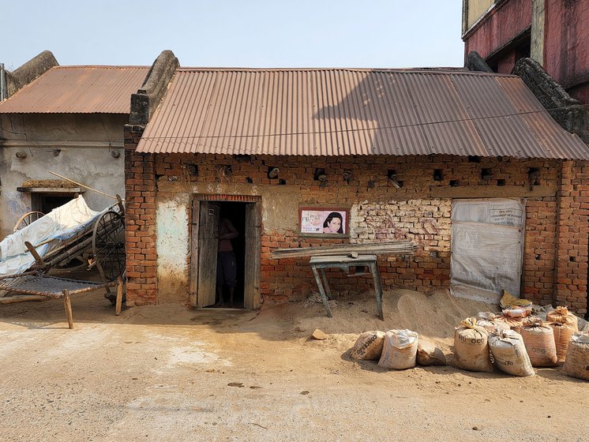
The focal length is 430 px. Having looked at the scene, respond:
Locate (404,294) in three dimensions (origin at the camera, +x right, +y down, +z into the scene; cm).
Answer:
(188, 125, 729)

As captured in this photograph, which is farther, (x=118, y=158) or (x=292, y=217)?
(x=118, y=158)

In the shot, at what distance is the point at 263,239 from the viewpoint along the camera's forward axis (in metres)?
7.69

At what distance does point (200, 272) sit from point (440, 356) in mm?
4416

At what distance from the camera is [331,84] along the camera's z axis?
9.30m

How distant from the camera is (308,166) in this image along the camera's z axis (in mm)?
7629

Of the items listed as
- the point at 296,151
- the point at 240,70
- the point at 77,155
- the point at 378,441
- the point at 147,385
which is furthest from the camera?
the point at 77,155

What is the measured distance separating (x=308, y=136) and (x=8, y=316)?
6.07 meters

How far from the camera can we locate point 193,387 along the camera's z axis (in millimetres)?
4578

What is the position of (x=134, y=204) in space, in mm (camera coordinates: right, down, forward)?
(-2812, -299, 7516)

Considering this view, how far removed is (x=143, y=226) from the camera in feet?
24.8

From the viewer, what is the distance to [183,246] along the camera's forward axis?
25.3 feet

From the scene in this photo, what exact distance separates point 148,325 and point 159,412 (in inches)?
125

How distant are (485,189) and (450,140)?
3.64 ft

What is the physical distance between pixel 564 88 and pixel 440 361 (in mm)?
7557

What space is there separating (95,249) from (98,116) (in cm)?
592

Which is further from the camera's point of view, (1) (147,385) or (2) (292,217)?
(2) (292,217)

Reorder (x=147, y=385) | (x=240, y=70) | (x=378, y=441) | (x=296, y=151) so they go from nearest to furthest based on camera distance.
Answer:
(x=378, y=441)
(x=147, y=385)
(x=296, y=151)
(x=240, y=70)

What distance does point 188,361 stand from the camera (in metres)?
5.43

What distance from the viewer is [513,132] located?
7641 mm

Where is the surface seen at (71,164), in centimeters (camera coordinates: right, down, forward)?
(-659, -167, 1262)

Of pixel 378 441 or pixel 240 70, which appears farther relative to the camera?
pixel 240 70

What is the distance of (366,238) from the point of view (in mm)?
7613
